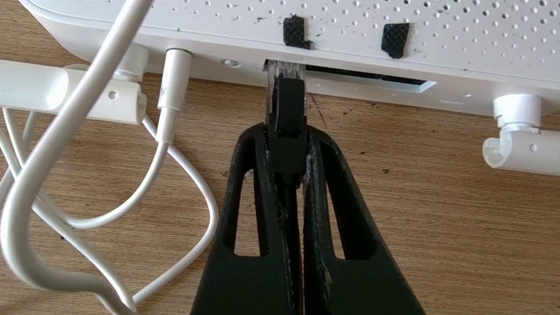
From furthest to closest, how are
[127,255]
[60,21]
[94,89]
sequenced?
[127,255] → [60,21] → [94,89]

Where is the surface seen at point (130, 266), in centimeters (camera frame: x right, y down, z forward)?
(-6.2, 4.5, 15.8)

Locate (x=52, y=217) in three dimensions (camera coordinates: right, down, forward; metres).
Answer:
(-0.085, 0.022, 0.140)

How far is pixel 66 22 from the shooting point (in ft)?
0.424

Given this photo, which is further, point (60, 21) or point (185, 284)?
point (185, 284)

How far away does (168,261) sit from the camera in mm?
160

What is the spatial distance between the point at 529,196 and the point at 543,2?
0.270ft

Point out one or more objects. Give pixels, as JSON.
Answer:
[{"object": "ethernet cable", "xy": [289, 114]}]

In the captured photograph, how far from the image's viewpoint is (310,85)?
0.167 meters

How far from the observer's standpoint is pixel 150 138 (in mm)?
166

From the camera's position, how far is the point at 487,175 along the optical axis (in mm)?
182

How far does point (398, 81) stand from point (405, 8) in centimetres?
3.0

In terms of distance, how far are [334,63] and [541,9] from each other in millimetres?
76

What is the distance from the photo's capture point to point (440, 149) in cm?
18.1

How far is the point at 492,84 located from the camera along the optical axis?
146 millimetres

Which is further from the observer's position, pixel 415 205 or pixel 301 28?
pixel 415 205

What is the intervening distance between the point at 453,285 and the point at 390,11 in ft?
0.380

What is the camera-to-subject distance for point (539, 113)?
0.503 feet
